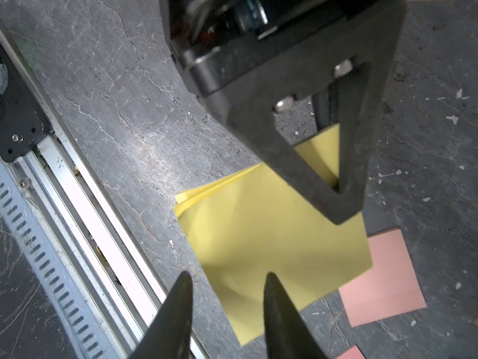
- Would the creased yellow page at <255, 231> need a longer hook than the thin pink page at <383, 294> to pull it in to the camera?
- no
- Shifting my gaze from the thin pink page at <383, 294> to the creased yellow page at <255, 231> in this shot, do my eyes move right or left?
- left
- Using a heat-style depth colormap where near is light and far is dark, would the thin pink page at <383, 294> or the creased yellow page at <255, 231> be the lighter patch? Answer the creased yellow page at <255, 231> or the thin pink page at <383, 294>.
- the creased yellow page
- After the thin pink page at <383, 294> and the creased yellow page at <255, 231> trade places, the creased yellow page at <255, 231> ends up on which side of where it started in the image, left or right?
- right
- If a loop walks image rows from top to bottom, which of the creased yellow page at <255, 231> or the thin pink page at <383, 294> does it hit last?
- the thin pink page
